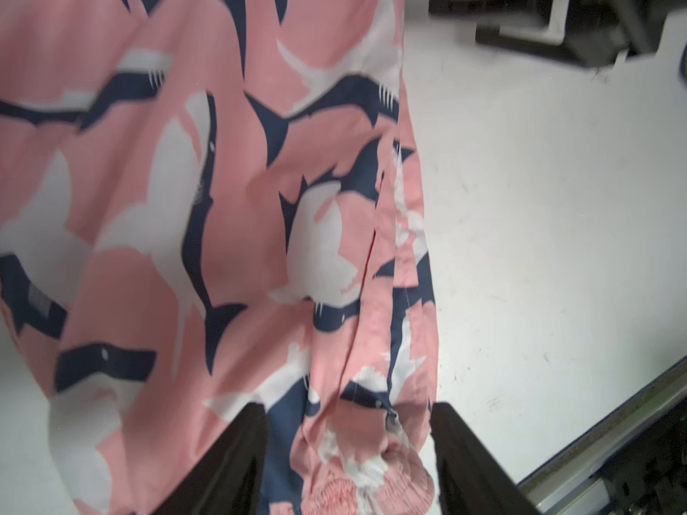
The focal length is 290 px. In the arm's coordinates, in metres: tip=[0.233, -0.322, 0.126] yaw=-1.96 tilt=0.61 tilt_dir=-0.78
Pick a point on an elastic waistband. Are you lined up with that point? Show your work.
Elastic waistband: at (363, 485)
Going straight down, the gripper lands at: (310, 343)
Gap right in the picture ≈ 0.024 m
Gap up in the picture ≈ -0.067 m
Picture right, in the arm's axes = (cos(yaw), sin(yaw)) = (cos(-1.96), sin(-1.96)) = (-0.379, -0.925)
Picture up, in the arm's axes = (-sin(yaw), cos(yaw)) = (0.925, -0.379)
Move = gap right · picture right + gap up · picture up = 0.024 · (-0.379, -0.925) + (-0.067) · (0.925, -0.379) = (-0.071, 0.003) m
Target = tip + move = (0.233, -0.322) + (-0.071, 0.003) = (0.162, -0.319) m
Distance to move = √((-0.071)² + 0.003²) = 0.071 m
Lined up (within 0.02 m)? 0.071 ≥ 0.02, so no
